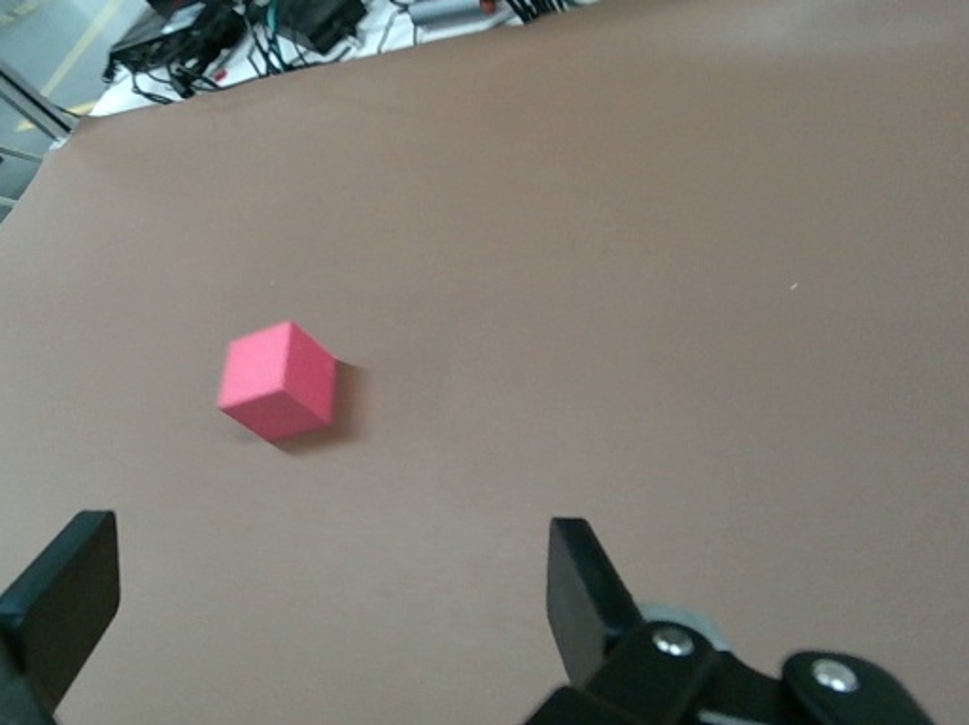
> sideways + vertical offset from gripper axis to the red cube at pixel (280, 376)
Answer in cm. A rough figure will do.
left: 6, then down: 4
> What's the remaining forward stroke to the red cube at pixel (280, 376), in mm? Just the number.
345
